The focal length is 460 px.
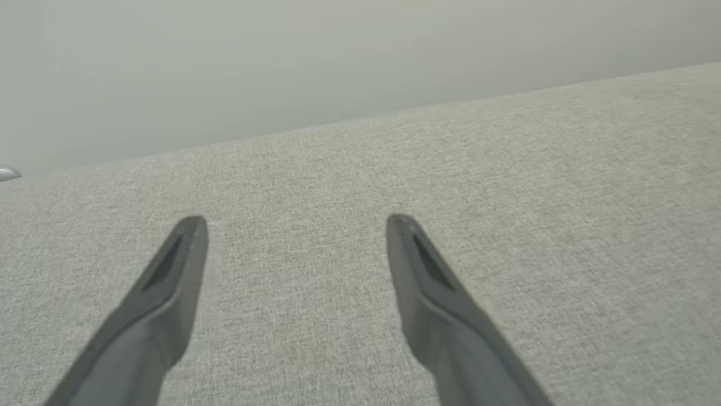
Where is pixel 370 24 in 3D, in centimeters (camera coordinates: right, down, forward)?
(1.2, -21.7, 55.8)

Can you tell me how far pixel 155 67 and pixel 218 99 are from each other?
0.089 meters

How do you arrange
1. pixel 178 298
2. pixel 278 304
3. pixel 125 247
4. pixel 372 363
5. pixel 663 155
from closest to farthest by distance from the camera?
1. pixel 178 298
2. pixel 372 363
3. pixel 278 304
4. pixel 125 247
5. pixel 663 155

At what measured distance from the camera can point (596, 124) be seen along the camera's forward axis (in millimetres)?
342

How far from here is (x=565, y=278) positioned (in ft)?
0.718

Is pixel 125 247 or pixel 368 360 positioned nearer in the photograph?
pixel 368 360

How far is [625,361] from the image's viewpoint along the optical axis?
0.186 metres

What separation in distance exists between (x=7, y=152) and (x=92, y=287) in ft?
1.715

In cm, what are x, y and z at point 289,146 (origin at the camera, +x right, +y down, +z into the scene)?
(-5.5, -4.4, 34.8)

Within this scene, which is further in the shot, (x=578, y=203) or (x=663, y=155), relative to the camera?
(x=663, y=155)

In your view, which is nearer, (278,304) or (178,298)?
(178,298)

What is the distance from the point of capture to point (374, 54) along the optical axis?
0.580m

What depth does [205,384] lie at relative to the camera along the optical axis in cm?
17.6

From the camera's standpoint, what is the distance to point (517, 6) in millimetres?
576

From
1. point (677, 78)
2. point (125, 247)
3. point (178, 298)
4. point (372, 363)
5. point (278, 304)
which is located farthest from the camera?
point (677, 78)

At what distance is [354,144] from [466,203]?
106 mm

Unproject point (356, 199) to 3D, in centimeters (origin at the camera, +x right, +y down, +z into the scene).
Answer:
(-0.2, -0.2, 27.2)

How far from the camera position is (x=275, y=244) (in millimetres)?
241

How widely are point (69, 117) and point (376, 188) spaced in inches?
19.72

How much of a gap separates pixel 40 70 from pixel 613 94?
0.622m

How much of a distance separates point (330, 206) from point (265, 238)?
0.045m

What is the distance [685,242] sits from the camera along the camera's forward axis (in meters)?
0.237

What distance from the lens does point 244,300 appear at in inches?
8.27
